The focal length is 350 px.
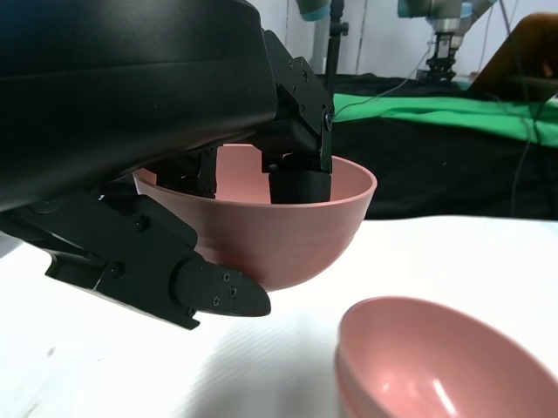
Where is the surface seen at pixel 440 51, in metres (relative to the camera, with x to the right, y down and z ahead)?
(0.517, -0.520, 1.128)

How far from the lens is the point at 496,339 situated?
0.682 ft

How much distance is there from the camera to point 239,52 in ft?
0.27

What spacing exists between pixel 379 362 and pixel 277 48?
0.656 feet

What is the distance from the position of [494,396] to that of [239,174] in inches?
7.88

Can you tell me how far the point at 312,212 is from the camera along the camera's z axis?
0.12 meters

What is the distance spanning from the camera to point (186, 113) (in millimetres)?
69

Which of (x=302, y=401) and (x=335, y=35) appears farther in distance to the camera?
(x=335, y=35)

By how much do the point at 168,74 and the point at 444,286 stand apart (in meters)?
0.39

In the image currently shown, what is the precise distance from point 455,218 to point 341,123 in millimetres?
348

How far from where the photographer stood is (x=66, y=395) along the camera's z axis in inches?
9.43

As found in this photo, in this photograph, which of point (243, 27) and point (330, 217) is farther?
point (330, 217)

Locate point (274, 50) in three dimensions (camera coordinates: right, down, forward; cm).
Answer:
(-0.3, -4.9, 10.6)

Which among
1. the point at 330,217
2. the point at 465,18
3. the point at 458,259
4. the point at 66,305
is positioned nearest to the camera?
the point at 330,217

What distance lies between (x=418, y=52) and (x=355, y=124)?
1411 millimetres

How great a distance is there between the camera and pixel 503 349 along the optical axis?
0.669ft

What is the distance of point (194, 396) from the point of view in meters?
0.24

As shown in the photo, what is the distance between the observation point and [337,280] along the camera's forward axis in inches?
14.97

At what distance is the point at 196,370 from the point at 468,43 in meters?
1.79

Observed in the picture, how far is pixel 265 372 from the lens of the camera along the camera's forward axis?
10.43 inches

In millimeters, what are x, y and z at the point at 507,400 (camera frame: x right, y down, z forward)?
(126, 108, 193)

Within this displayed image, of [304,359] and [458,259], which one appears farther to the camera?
[458,259]

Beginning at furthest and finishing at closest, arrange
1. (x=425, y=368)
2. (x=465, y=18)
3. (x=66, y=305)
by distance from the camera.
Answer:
(x=465, y=18), (x=66, y=305), (x=425, y=368)
